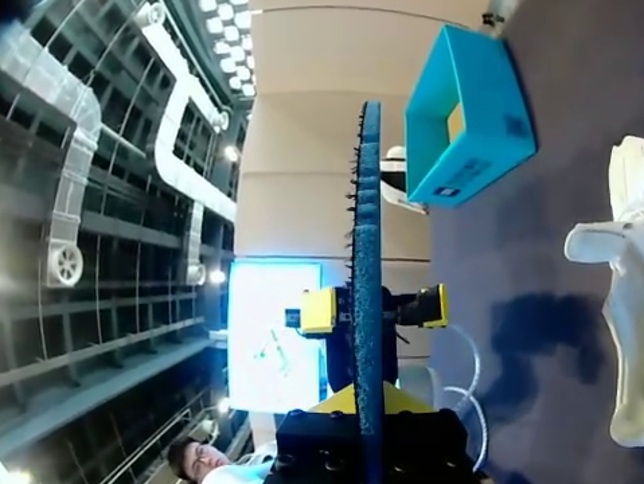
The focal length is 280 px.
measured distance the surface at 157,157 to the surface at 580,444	17.9 feet
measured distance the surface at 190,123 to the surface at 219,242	9.6 feet
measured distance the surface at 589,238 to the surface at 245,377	6.5 feet
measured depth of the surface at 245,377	5.7 feet
